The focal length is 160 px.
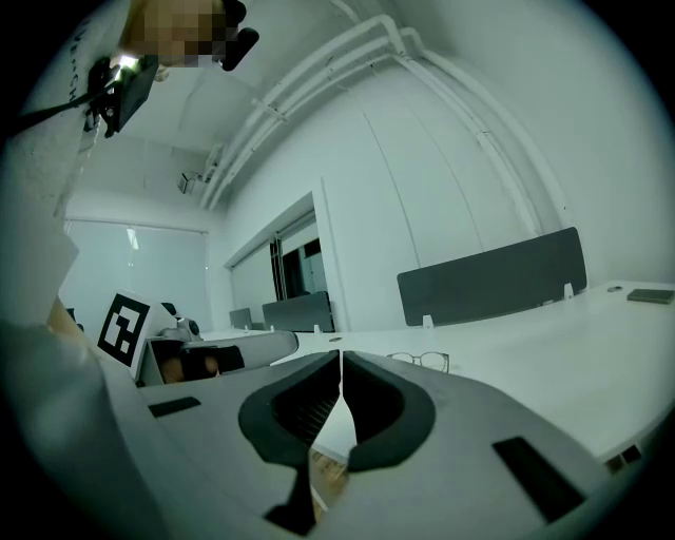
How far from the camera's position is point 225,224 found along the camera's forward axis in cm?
248.9

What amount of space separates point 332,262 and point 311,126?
1.470 metres

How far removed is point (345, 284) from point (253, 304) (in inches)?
61.92

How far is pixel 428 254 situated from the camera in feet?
2.395

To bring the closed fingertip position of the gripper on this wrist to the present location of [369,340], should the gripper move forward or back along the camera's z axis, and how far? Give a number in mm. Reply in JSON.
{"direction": "forward", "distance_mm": 565}

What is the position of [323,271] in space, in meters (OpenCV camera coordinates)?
(-0.154, -0.006, 1.397)

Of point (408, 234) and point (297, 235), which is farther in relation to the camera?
point (297, 235)

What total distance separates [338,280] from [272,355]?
0.874m

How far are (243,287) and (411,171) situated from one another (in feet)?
8.011

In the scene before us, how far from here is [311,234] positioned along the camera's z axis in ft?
4.791

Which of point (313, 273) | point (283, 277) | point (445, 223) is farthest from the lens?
point (283, 277)

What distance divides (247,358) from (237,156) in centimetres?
253.1

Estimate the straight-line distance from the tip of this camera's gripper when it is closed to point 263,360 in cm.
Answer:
7.2

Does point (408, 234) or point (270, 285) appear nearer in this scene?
point (408, 234)

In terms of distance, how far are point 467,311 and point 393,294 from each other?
1.230ft

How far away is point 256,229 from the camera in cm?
169.2

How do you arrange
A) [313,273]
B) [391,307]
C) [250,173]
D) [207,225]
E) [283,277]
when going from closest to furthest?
1. [391,307]
2. [313,273]
3. [283,277]
4. [250,173]
5. [207,225]

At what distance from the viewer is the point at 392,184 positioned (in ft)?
2.743

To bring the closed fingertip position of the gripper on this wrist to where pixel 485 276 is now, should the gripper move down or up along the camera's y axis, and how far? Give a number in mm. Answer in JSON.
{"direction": "up", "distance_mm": 36}

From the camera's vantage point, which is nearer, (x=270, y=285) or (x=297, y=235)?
(x=297, y=235)

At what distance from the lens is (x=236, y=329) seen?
1.833m

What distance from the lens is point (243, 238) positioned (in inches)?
75.80

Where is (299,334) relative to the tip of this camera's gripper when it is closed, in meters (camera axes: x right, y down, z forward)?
(-0.279, 0.376, 0.927)

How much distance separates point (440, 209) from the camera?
0.697 meters

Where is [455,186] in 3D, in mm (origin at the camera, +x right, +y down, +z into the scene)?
(580, -438, 649)

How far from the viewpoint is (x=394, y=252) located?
829 mm

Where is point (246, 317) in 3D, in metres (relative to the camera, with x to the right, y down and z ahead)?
(-1.088, 0.527, 1.646)
